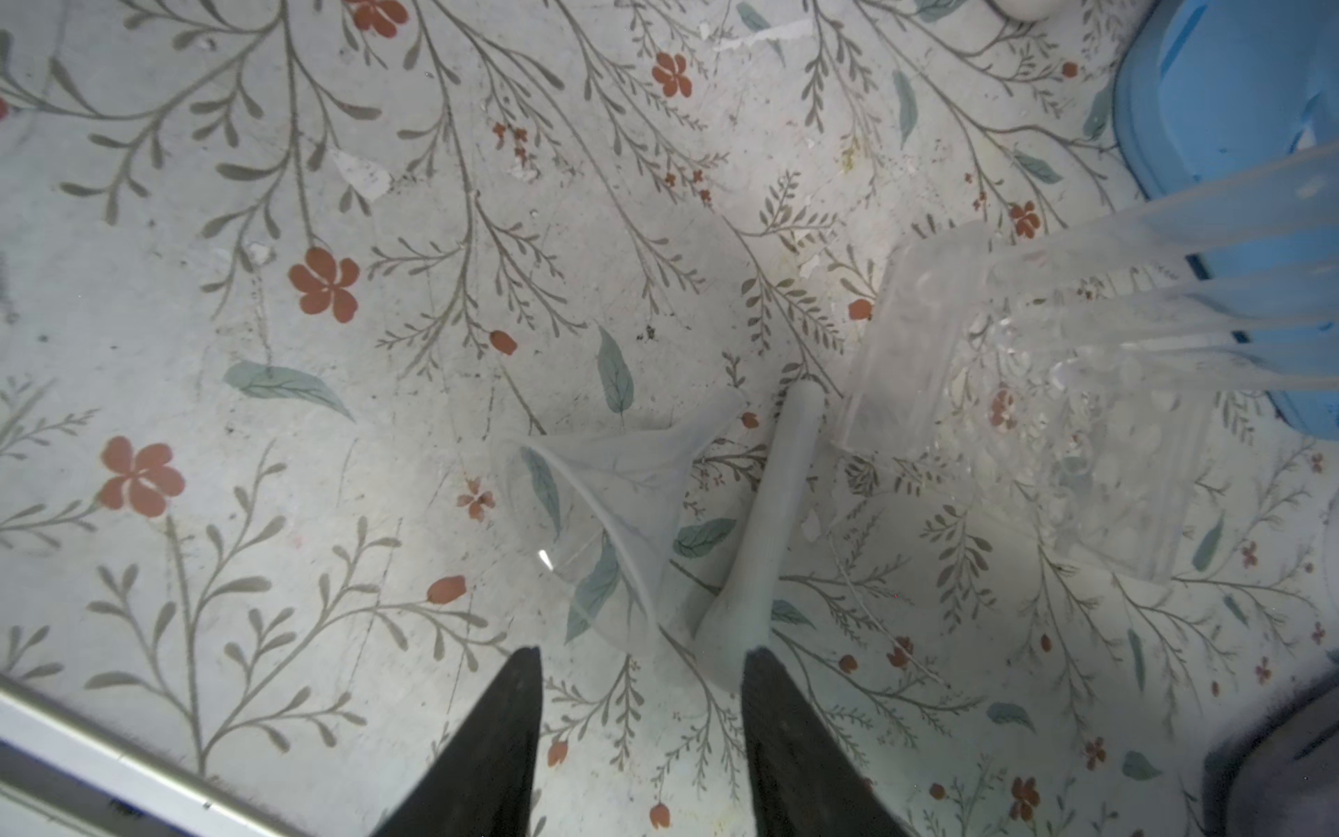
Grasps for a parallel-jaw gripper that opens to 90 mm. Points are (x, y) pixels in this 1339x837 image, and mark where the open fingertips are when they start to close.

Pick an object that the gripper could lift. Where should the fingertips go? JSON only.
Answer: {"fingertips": [[859, 469], [912, 213]]}

